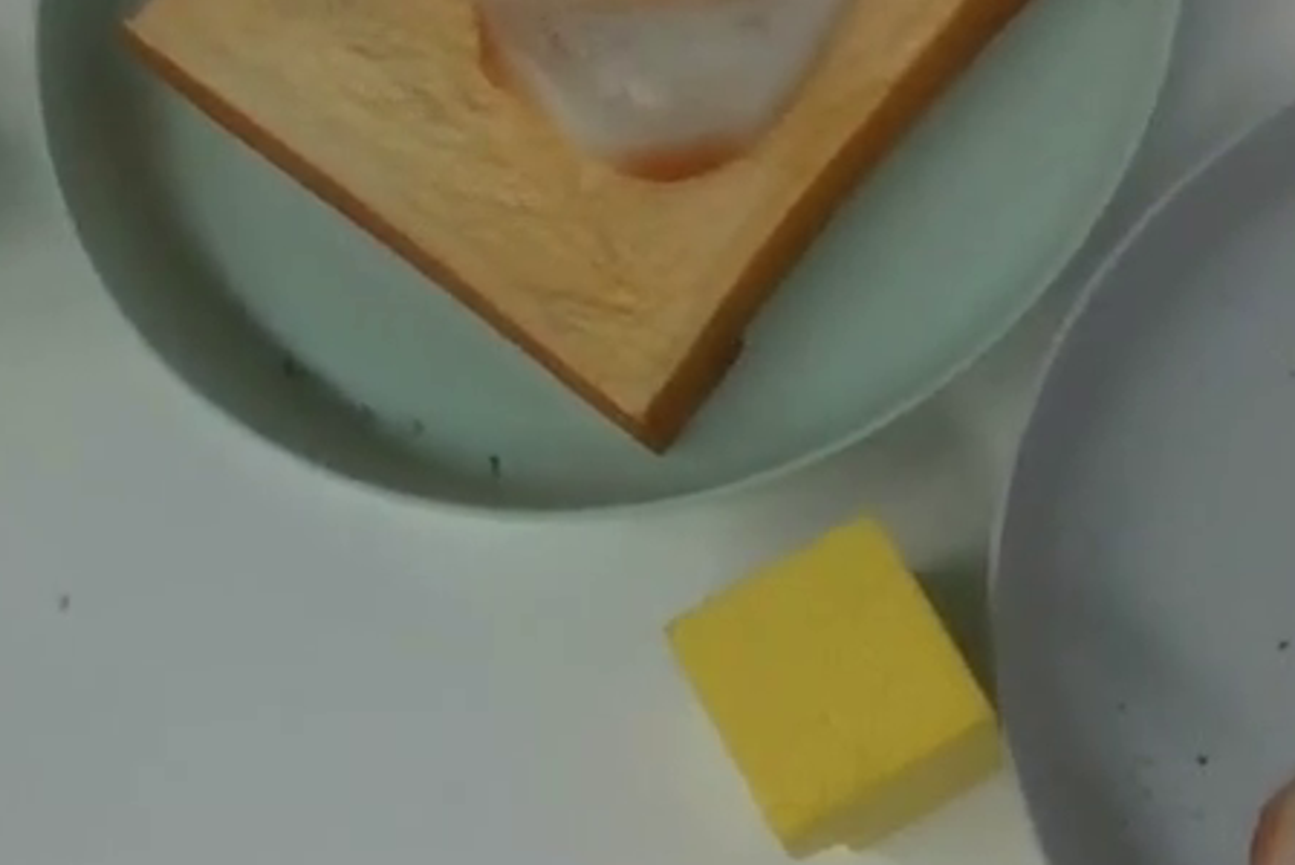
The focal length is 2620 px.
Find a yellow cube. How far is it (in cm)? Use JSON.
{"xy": [822, 658], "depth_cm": 36.9}
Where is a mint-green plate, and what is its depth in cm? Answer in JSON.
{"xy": [293, 319], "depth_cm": 43.8}
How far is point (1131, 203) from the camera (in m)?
0.415
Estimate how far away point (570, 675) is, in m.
0.412
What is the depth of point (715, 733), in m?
0.371
